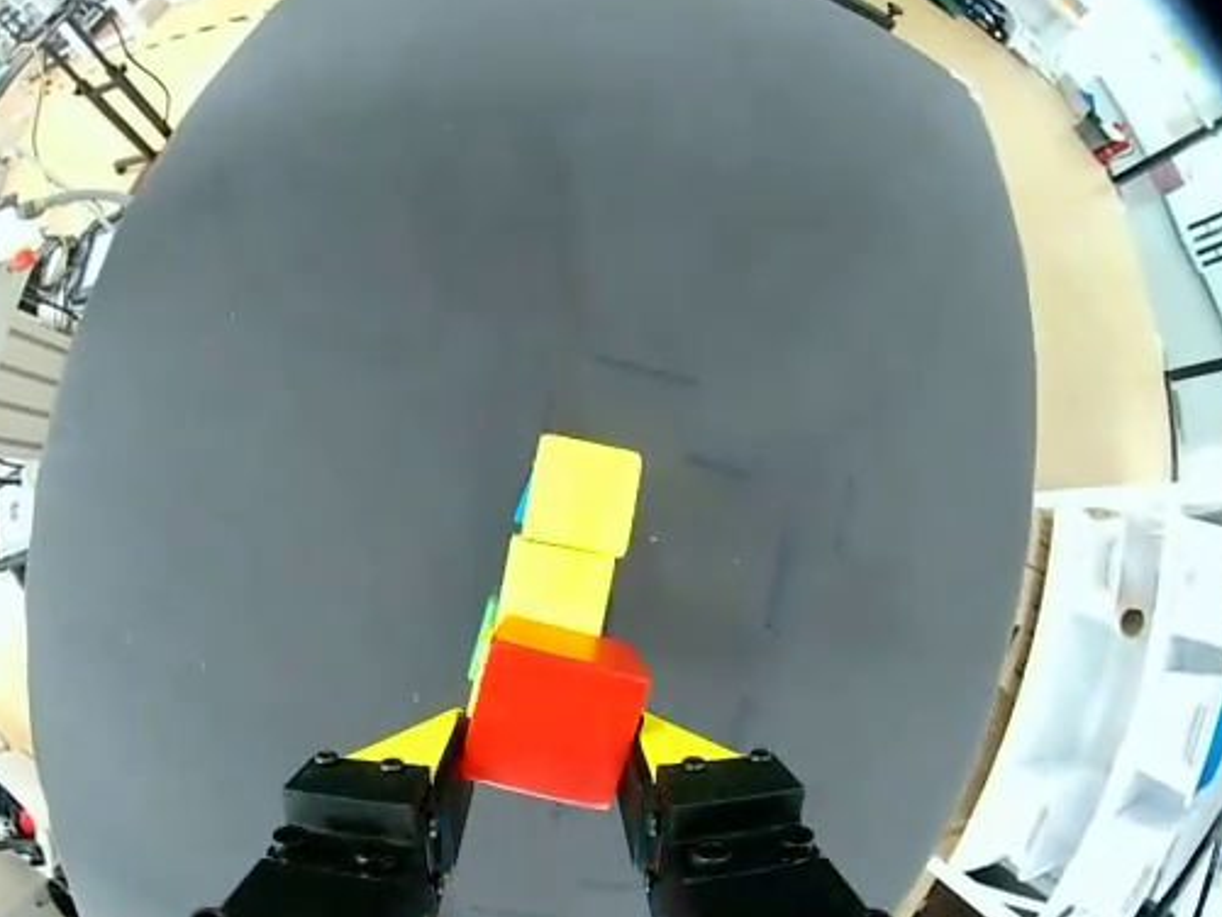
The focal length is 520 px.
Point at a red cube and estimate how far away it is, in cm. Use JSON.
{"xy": [554, 713], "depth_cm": 8.9}
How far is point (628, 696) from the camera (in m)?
0.09
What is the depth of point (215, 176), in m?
0.21
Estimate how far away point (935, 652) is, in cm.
24.6
